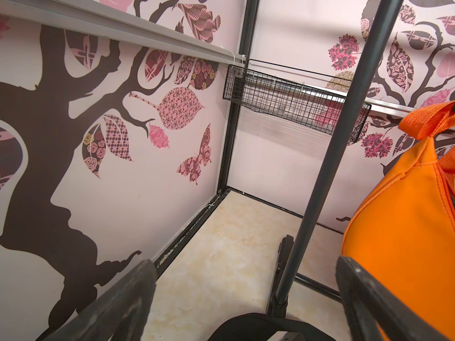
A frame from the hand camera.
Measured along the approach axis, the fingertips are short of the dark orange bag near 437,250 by 10.0 cm.
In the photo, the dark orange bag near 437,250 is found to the right of the gripper.
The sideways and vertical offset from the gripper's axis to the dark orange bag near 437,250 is 23.7 cm right and 10.6 cm down.
